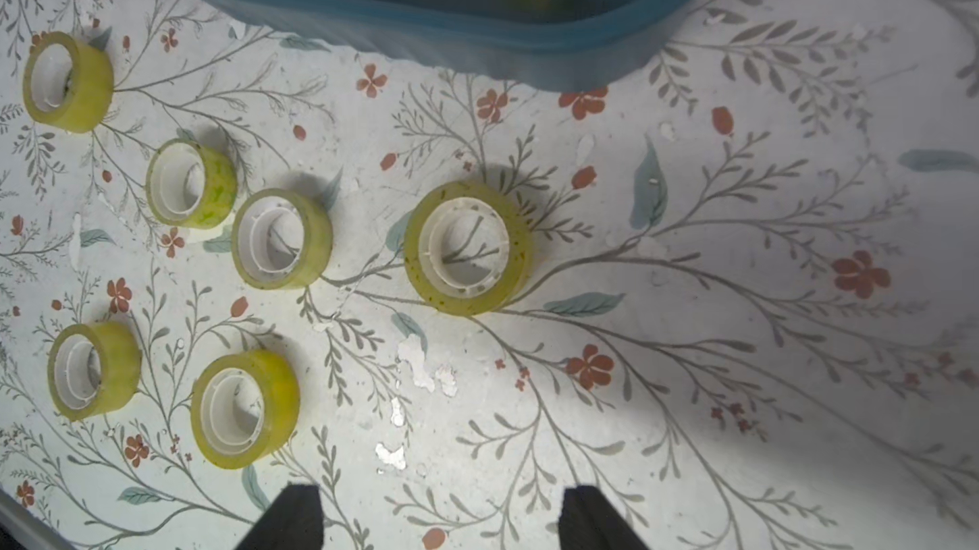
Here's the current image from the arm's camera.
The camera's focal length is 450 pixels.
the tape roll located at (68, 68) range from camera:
0.27 metres
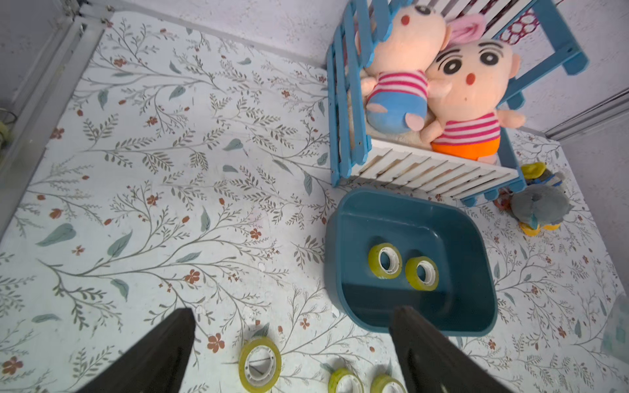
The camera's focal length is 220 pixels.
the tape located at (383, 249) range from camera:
0.34 metres
